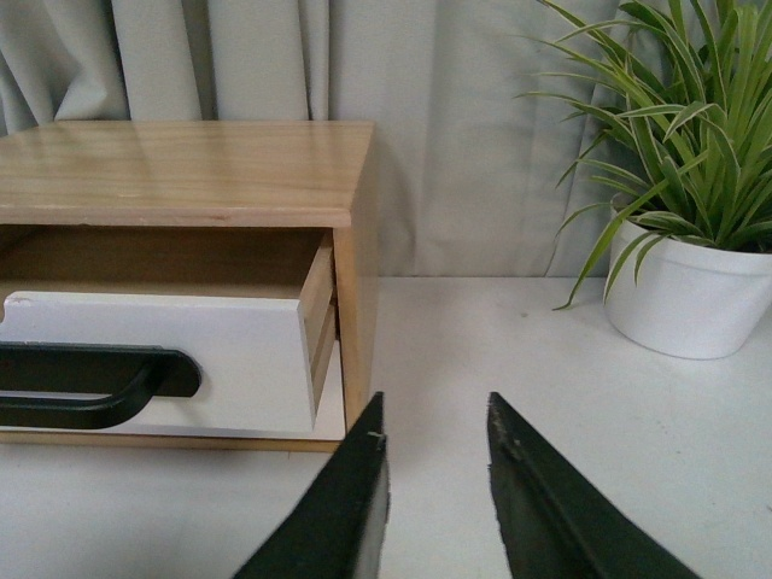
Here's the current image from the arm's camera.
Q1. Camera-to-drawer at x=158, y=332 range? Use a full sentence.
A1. The distance from the camera to the drawer at x=158, y=332 is 22.2 cm.

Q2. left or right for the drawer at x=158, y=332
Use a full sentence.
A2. To reach the drawer at x=158, y=332, the hand has to go left.

